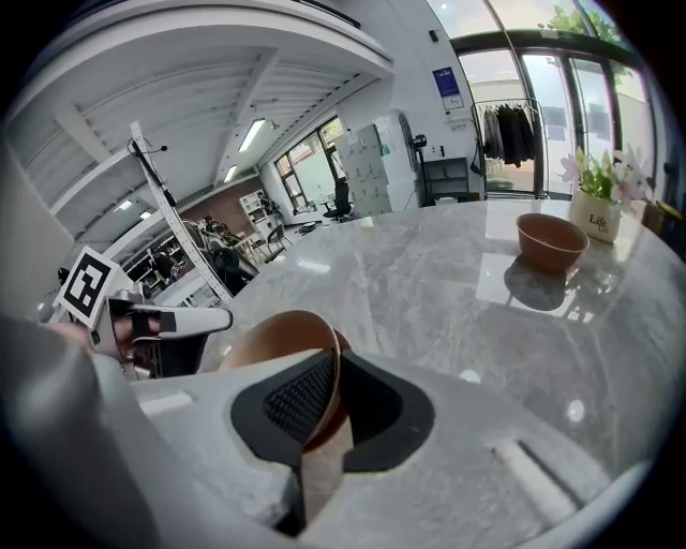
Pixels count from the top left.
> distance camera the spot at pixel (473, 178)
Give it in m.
1.909
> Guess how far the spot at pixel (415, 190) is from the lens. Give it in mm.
2295
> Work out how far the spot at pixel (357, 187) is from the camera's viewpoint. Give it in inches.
119.4
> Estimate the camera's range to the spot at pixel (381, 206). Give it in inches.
116.8
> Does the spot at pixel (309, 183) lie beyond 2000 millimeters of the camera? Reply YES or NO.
YES.
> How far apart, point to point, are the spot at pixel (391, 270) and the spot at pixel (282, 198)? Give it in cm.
591.7
